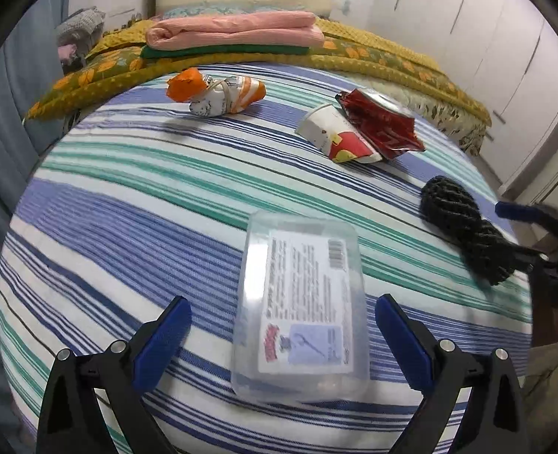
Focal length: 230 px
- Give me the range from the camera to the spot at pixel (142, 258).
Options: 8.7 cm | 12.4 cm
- 12.4 cm
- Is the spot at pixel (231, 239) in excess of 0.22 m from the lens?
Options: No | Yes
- No
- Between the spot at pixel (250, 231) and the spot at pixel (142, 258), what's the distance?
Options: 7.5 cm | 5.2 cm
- 7.5 cm
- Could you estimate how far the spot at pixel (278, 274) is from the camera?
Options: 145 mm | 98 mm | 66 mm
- 98 mm
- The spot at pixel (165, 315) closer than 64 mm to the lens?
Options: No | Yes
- No
